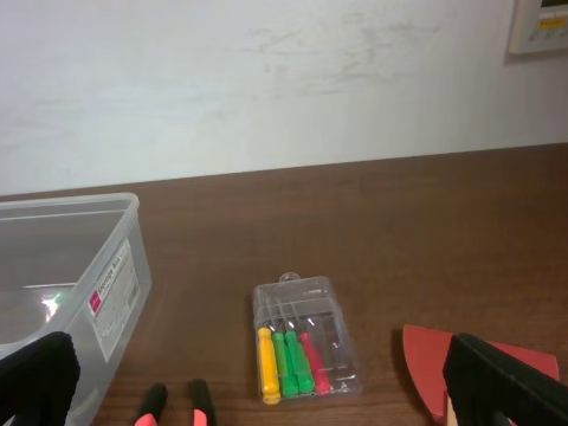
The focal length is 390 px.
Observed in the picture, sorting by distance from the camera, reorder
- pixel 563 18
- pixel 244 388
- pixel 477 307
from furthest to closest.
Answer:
pixel 563 18 > pixel 477 307 > pixel 244 388

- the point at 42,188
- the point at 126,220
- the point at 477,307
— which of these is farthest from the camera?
the point at 42,188

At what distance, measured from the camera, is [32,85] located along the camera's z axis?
0.54 m

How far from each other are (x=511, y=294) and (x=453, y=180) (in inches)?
9.01

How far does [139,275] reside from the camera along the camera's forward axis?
0.34m

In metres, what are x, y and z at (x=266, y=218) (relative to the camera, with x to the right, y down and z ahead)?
(-0.023, 0.007, 0.493)

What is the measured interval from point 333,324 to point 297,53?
1.251 ft

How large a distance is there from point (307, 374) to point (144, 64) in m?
0.47

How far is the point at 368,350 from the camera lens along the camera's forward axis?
30.3cm

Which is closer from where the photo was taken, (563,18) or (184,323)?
(184,323)

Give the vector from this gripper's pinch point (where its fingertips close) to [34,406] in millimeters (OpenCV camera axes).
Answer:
(-46, 6, -18)

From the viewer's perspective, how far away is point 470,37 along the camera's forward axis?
1.756ft

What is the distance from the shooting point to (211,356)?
30.8 cm

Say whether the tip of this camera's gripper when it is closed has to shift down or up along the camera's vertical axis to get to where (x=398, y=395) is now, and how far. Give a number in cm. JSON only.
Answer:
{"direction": "down", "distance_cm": 9.1}

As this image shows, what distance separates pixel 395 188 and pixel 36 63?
0.54 m

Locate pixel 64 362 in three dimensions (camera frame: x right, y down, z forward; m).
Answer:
(-0.052, 0.035, 0.086)

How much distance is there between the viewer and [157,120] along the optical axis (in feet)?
1.90

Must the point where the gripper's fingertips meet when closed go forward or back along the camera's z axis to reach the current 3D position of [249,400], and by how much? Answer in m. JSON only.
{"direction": "forward", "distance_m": 0.176}

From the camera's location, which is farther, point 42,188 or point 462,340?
point 42,188

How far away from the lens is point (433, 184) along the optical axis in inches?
21.19

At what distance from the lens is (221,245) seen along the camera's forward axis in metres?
0.45

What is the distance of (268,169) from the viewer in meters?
0.63

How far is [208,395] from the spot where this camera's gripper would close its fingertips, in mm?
212

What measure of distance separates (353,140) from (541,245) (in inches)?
11.58

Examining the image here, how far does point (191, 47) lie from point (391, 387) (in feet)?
1.58

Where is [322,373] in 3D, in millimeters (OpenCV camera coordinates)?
(28, 116, 281)
